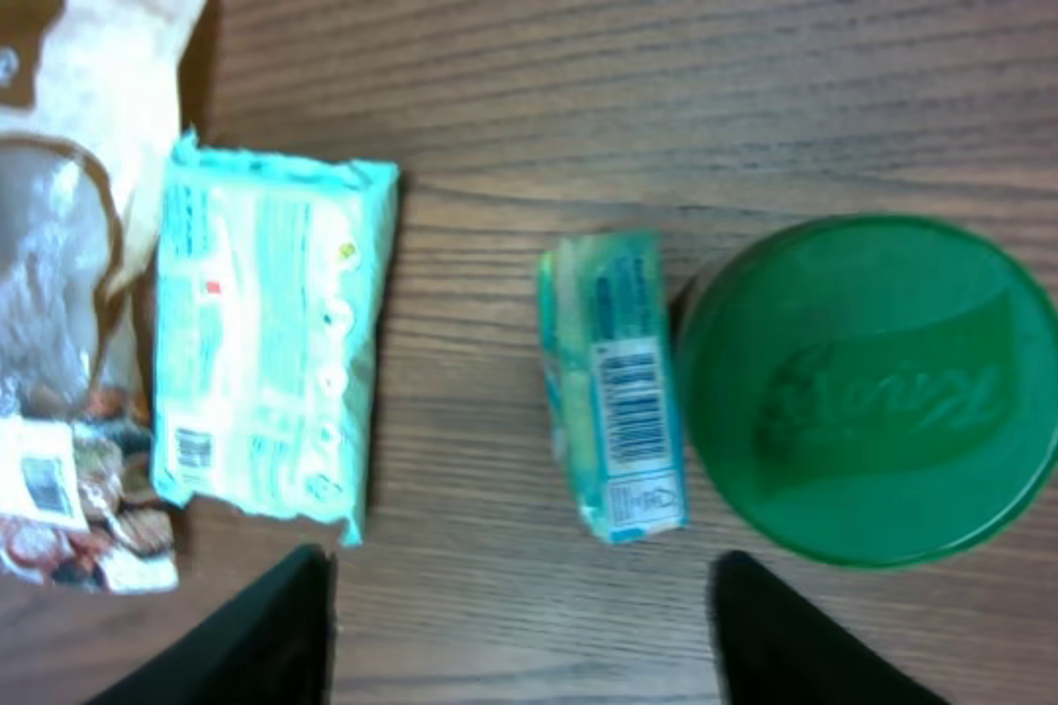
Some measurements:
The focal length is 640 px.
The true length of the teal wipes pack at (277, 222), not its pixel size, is 11.8cm.
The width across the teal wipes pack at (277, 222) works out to 7.2cm.
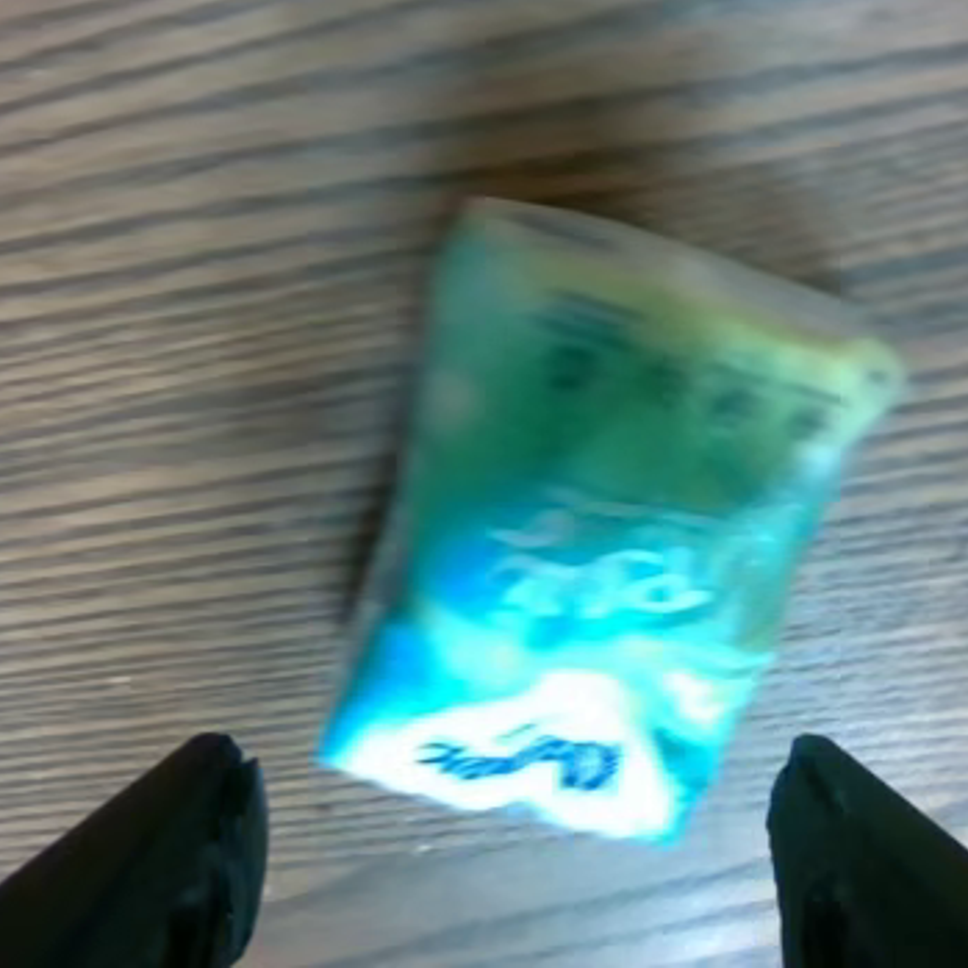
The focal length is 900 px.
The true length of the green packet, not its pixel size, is 7.3cm.
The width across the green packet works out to 4.7cm.
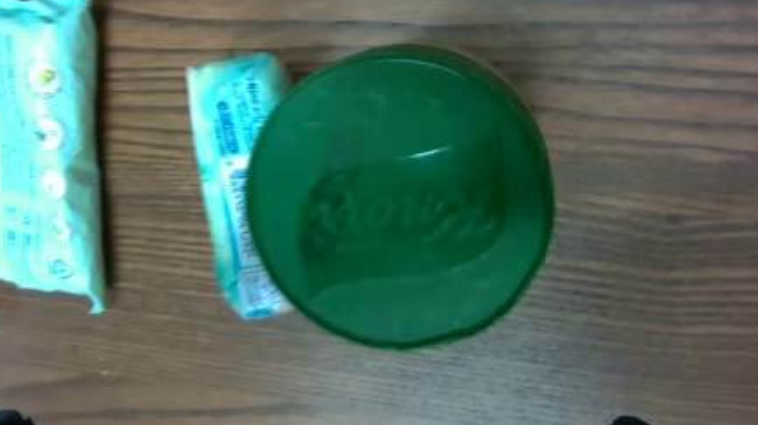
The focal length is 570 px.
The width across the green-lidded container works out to 6.3cm.
